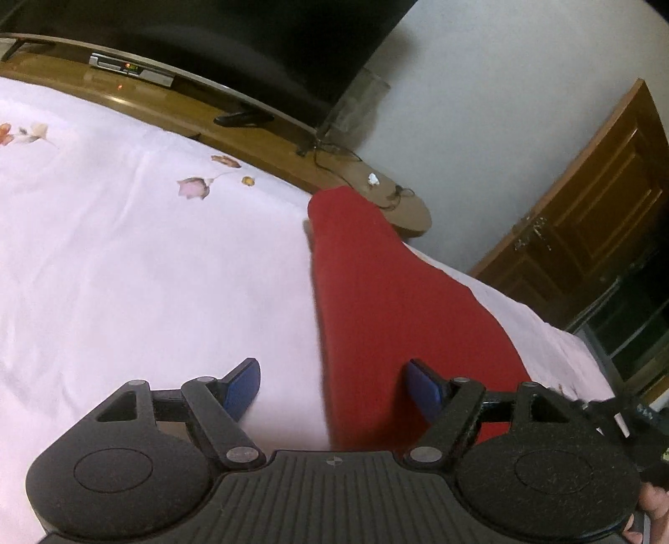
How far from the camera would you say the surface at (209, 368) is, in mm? 149 mm
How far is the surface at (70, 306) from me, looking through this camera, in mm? 113 mm
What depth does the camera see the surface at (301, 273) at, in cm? 25.1 cm
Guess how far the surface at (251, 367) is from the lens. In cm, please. 13.3 cm
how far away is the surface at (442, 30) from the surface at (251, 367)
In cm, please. 111.3 cm
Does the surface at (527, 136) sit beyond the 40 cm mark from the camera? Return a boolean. true
